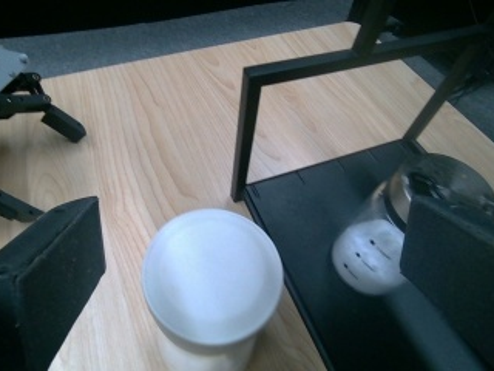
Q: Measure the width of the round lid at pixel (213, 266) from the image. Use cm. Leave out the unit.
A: 5.4
